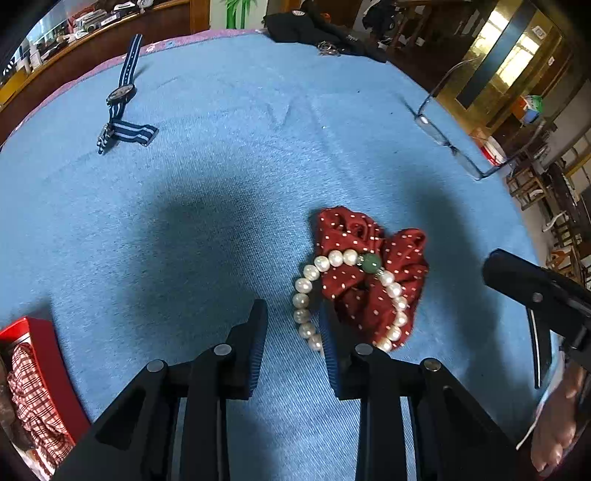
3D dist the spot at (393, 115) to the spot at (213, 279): 278 millimeters
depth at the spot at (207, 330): 118 millimeters
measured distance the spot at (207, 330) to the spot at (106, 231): 105 millimeters
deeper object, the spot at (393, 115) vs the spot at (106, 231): the spot at (393, 115)
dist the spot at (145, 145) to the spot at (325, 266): 184 millimeters
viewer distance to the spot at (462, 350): 138 millimeters
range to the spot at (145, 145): 156 millimeters
